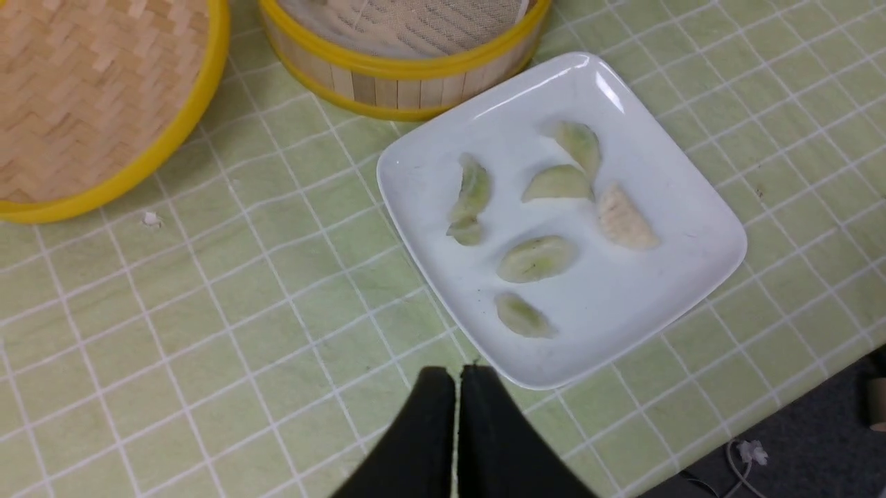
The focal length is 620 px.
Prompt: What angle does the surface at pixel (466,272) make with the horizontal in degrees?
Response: ~1 degree.

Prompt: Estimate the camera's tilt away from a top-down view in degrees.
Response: ~21 degrees.

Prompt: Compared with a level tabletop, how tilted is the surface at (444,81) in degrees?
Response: ~90 degrees.

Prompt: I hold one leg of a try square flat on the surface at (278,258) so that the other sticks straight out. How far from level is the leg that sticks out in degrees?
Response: ~90 degrees.

